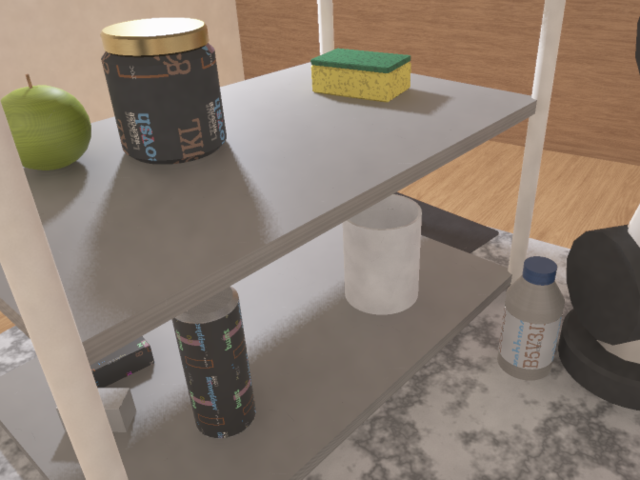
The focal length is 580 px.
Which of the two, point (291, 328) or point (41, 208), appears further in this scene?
point (291, 328)

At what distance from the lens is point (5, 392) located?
57.0cm

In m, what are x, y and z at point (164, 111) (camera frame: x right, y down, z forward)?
(-0.118, -0.097, 0.447)

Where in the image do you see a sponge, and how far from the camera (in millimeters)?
(361, 74), 593 millimeters

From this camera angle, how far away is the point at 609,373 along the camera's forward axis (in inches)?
20.25

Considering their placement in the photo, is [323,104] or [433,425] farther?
[323,104]

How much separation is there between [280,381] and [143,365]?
0.14 m

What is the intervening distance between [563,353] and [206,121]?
40.8cm

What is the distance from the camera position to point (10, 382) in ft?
1.91

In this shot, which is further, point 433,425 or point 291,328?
point 291,328

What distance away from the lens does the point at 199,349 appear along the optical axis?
1.471ft

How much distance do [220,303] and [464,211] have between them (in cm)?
229.3

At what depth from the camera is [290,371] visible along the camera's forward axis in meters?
0.57

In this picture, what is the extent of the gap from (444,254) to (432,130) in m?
0.26

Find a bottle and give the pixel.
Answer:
(530, 321)

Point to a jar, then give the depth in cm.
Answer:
[164,90], 43.9 cm

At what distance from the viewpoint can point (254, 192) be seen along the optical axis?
1.381ft

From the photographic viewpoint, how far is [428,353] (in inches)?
23.00

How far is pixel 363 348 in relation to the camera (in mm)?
593

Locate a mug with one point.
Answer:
(383, 256)

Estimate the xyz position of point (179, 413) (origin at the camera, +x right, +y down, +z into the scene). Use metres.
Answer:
(-0.127, 0.158, 0.532)
